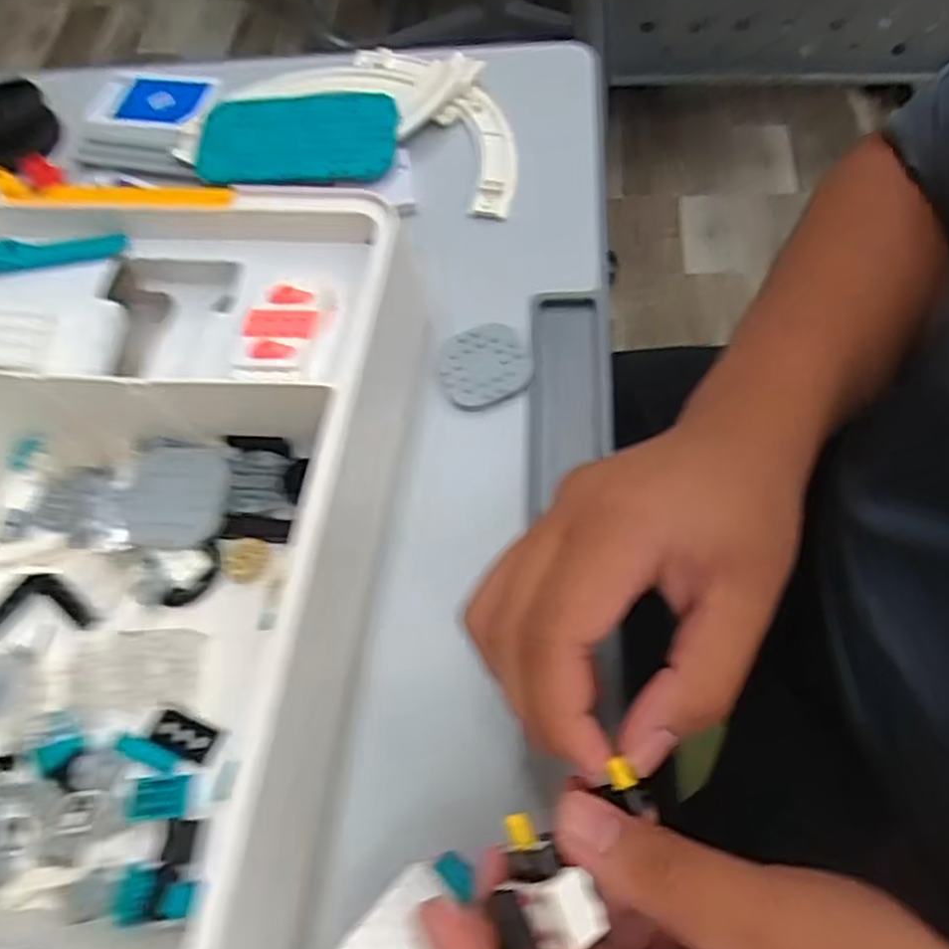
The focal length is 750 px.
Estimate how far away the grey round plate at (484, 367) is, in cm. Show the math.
Edge pixels: (436, 367), (531, 367)
Actual size ~ 5.2 cm
Size in the image = 531 - 436 = 95 px
Distance from the camera = focal length * actual size / size in the image = 750 * 5.2 / 95 = 41.1 cm
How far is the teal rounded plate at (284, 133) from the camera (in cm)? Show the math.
Edge pixels: (197, 140), (397, 138)
Actual size ~ 12.8 cm
Size in the image = sqrt((397 - 197)**2 + (140 - 138)**2) = 200 px
Distance from the camera = focal length * actual size / size in the image = 750 * 12.8 / 200 = 48.0 cm
